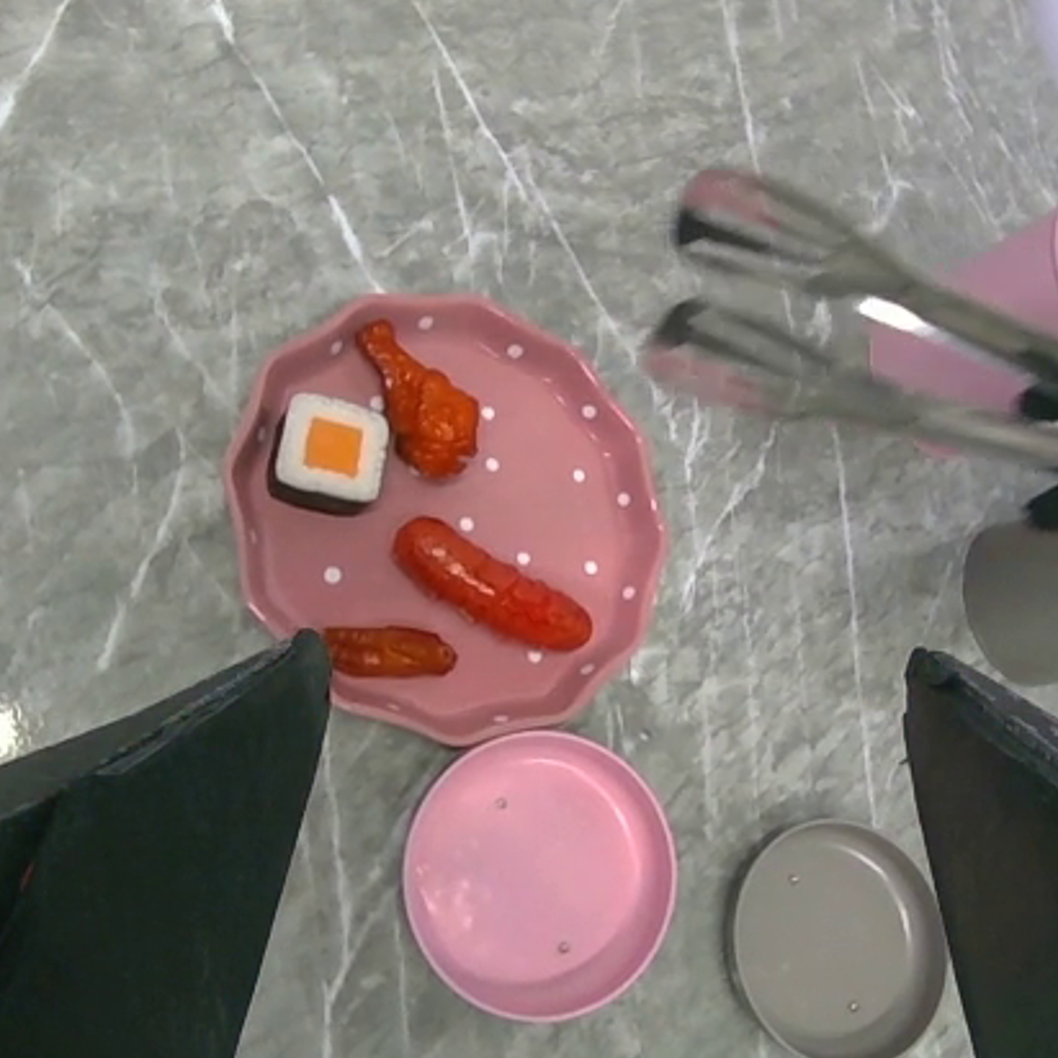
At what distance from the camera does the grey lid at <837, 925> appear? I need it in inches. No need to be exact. 20in
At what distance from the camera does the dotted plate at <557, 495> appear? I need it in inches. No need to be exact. 19in
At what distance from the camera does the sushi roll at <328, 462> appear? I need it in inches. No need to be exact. 15in
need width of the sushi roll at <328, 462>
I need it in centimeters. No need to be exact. 4cm
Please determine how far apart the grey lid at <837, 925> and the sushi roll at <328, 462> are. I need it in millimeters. 328mm
